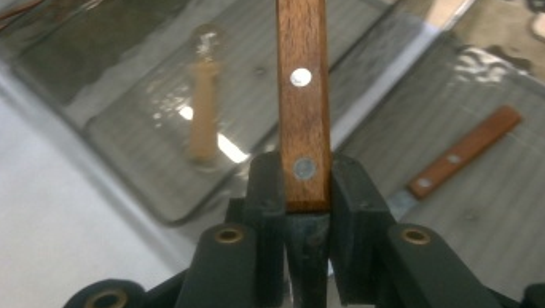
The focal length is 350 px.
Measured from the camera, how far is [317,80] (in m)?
0.086

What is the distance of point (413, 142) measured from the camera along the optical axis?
0.807 ft

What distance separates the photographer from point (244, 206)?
7.5 centimetres

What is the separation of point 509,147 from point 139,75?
0.936 ft

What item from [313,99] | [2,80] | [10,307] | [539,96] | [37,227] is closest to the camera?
[313,99]

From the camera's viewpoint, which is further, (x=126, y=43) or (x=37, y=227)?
(x=126, y=43)

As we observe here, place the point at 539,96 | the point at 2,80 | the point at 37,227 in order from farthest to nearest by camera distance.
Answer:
the point at 2,80 > the point at 539,96 > the point at 37,227

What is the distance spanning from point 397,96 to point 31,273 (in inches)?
11.15

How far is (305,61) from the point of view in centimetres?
8.7

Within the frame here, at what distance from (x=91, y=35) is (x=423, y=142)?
11.51 inches

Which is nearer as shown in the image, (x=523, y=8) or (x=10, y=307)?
(x=10, y=307)

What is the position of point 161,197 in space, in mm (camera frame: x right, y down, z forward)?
(-77, 30, 239)

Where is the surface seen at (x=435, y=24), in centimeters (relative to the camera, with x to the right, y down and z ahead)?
(13.9, -11.0, 29.4)

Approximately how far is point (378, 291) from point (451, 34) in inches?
10.66

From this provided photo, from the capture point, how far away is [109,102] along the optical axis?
27.6 centimetres

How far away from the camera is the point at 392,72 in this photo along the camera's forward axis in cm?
27.6

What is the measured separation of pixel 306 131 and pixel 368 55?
15.3 cm

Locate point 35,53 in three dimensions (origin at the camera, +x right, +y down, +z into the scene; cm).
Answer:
(-20.9, -8.9, 30.4)

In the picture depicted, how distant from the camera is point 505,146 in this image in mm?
241

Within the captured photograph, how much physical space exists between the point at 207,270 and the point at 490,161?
0.239m

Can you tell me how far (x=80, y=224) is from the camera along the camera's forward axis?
23.5cm

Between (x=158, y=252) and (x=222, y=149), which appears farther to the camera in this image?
(x=222, y=149)

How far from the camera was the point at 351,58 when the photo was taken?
19.6 cm
